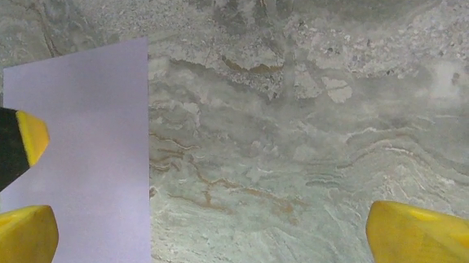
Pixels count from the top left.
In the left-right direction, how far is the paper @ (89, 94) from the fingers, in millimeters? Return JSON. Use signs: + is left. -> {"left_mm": 100}
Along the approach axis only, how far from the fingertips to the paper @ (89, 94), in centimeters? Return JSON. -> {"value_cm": 17.2}
